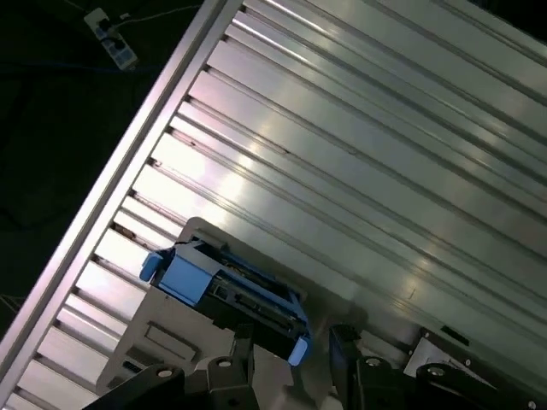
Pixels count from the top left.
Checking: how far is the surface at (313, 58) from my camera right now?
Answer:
37.9 centimeters
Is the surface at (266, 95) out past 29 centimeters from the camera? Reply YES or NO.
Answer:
YES
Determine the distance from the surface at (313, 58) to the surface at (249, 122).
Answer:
10.2 centimeters
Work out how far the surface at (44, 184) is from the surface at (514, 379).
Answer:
136.0 centimeters
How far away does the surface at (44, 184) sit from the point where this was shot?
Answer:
117.4 centimeters
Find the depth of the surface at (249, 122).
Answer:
37.4 centimeters
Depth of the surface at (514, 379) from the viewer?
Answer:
36.6 centimeters
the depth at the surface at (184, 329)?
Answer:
35.2 centimeters
